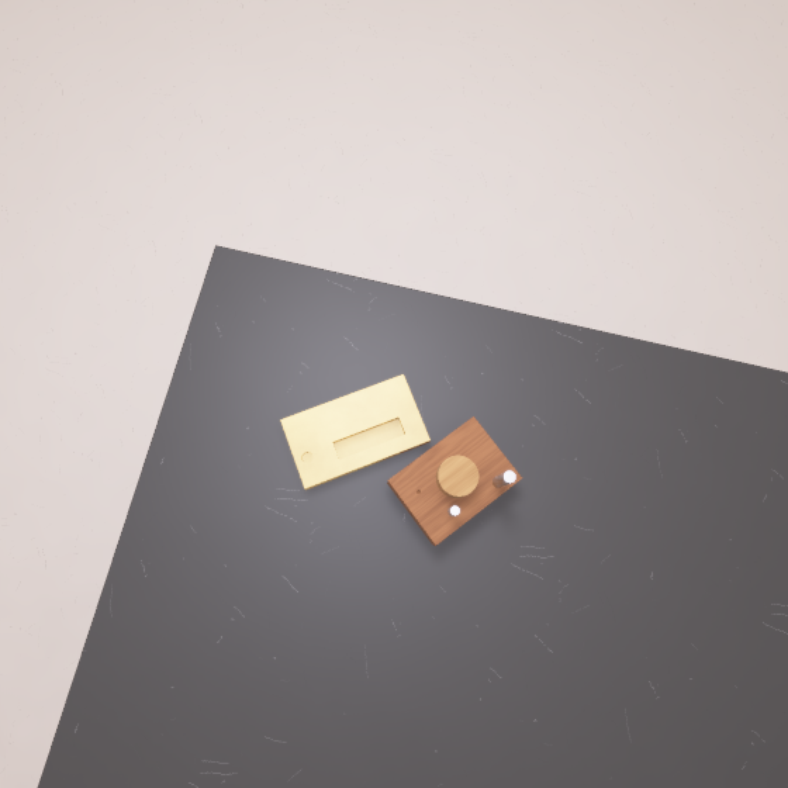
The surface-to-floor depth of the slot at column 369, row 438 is 9mm.
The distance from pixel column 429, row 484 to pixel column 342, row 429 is 103mm.
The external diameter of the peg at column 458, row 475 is 37mm.
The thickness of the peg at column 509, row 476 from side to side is 11mm.
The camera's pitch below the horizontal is 76°.
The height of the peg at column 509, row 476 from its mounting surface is 52mm.
